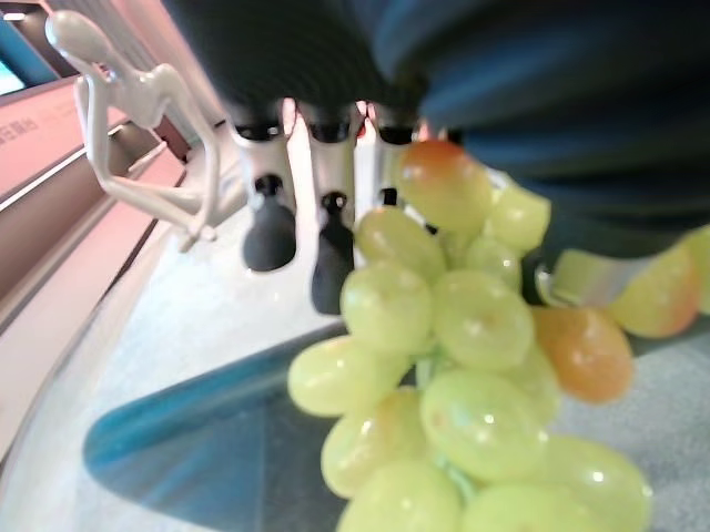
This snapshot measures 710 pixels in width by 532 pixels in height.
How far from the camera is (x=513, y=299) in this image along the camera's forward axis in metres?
0.082

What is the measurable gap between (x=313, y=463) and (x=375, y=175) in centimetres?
11.3

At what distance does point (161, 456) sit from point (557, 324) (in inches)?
7.78

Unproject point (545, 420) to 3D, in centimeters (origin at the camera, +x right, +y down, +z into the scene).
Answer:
(4.0, 3.1, 7.7)

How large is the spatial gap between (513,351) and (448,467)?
0.029m

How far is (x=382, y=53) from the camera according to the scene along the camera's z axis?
60 mm

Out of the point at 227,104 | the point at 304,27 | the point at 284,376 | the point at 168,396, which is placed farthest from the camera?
the point at 168,396

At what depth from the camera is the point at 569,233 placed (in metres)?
0.066

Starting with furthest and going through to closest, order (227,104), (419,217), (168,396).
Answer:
(168,396) → (419,217) → (227,104)

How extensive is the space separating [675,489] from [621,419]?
0.75 inches

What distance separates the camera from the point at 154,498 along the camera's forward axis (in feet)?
0.547

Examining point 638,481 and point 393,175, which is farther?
point 393,175

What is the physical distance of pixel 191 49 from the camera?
0.068 m

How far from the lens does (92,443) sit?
0.214 metres

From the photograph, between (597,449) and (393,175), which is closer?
(597,449)

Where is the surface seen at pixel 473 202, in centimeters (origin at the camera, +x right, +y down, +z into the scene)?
(2.9, -2.2, 9.3)

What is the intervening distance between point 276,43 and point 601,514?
11.3 cm

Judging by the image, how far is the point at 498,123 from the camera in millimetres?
53

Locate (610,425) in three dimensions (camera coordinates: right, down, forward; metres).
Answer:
(0.071, 0.041, 0.100)

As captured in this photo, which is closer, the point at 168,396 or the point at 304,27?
the point at 304,27

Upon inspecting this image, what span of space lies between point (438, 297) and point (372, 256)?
0.072 feet

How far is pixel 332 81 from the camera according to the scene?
7.4 centimetres

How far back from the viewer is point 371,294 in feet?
0.265
